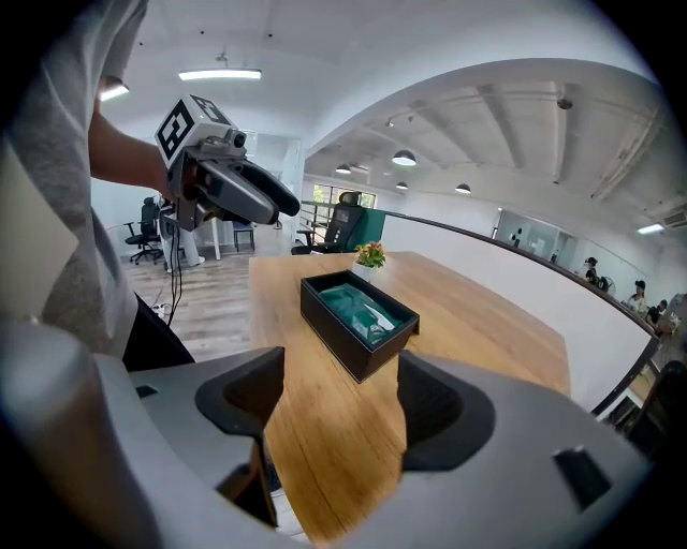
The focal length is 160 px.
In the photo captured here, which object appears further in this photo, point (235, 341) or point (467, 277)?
point (235, 341)

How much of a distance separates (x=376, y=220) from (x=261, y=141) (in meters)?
3.79

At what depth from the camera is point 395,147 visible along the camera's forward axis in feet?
14.28

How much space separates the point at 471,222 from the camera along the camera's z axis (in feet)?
15.01

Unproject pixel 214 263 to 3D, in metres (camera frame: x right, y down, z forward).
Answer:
(-2.093, -0.137, 2.198)

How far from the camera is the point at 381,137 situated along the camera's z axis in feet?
12.98

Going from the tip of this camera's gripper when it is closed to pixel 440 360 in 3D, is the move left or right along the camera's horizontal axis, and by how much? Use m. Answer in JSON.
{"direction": "right", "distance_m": 0.052}

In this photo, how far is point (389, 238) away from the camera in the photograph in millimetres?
1331

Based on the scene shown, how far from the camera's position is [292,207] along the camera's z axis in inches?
7.34

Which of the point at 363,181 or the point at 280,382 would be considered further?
the point at 363,181

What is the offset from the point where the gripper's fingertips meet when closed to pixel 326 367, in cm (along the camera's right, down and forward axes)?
(-2.4, 11.0, 14.7)

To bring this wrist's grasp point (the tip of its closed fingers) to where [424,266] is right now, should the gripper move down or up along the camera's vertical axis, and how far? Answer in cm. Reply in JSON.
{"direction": "up", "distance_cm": 8.3}

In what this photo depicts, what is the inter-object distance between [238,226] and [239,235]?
35.5cm

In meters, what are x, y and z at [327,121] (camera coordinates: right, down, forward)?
(-0.297, -2.630, 2.241)

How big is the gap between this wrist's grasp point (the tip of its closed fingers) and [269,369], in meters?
0.05

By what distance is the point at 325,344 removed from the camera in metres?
0.29

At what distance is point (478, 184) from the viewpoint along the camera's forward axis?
13.191 feet

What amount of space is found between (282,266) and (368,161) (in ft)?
20.47

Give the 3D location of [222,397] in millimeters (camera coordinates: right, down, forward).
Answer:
(-44, 45, 41)

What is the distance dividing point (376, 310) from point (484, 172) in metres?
6.43

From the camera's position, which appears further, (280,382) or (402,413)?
(402,413)

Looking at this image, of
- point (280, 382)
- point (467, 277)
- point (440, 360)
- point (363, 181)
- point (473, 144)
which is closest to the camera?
point (440, 360)

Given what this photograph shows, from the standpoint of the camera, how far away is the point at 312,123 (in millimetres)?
2797

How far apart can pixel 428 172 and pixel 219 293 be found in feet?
23.47

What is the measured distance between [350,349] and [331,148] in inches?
247.93

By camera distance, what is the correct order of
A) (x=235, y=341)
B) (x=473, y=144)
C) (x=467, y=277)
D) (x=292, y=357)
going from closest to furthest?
(x=292, y=357), (x=467, y=277), (x=235, y=341), (x=473, y=144)

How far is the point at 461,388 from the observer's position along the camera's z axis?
42 mm
